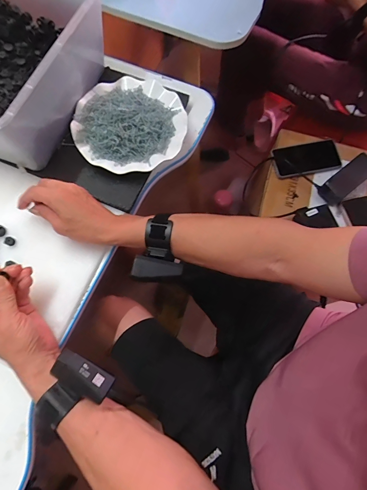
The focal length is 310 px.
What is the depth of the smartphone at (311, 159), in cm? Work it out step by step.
Edges: (274, 165), (338, 153)
True size across the line of sight ~ 15.8 cm
Size in the image = sqrt((338 - 274)**2 + (165 - 153)**2) = 65 px
Depth = focal length * true size / size in the image = 310 * 15.8 / 65 = 75.4 cm
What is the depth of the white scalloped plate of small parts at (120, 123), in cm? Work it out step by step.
Edges: (69, 125), (187, 125)
True size across the line of sight ~ 19.3 cm
Size in the image = 187 - 69 = 118 px
Depth = focal length * true size / size in the image = 310 * 19.3 / 118 = 50.7 cm
